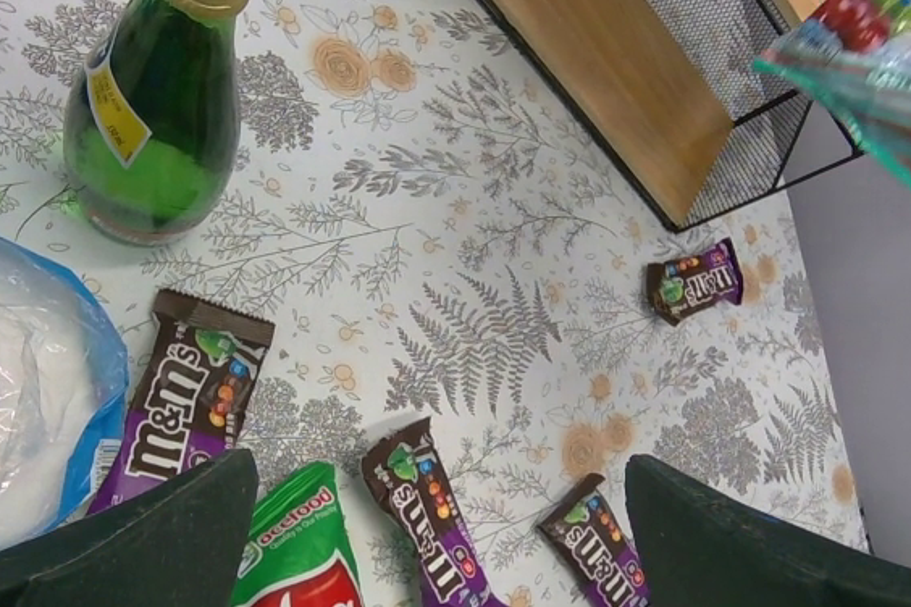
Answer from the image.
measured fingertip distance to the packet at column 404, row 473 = 22 cm
